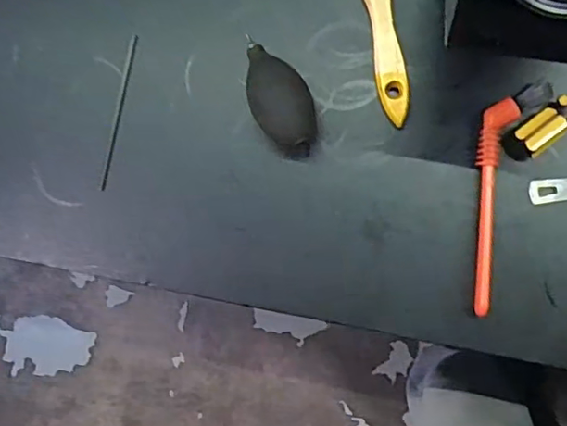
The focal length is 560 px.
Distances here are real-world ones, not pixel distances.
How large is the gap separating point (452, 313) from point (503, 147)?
11.9 cm

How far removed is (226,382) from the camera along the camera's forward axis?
4.523 ft

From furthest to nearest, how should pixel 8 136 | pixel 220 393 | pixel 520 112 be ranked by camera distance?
pixel 220 393, pixel 8 136, pixel 520 112

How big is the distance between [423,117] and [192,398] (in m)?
1.179

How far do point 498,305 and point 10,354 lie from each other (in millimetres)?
1410

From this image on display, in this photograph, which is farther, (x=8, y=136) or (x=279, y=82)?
(x=8, y=136)

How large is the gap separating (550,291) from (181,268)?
0.264m

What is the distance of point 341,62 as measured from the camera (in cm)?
39.8

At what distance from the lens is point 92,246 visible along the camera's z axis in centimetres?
43.4

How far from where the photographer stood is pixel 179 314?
1423 mm

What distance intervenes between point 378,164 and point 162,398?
1156mm

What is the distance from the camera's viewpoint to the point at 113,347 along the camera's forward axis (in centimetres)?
146.6

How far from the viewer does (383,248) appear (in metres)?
0.394

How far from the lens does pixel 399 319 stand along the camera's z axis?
39.0 cm

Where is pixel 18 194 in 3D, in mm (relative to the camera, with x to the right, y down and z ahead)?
(-207, -15, 436)

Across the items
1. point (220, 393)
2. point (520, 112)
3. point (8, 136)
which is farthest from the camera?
point (220, 393)

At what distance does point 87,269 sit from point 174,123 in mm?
132

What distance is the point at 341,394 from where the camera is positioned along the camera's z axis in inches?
52.55

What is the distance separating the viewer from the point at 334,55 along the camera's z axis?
0.397 metres

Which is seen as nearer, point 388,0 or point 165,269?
point 388,0

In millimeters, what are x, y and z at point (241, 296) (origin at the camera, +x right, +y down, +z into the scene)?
(-30, 60, 403)

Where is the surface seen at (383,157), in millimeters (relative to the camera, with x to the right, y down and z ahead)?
(71, -39, 397)

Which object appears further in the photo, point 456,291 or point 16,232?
point 16,232
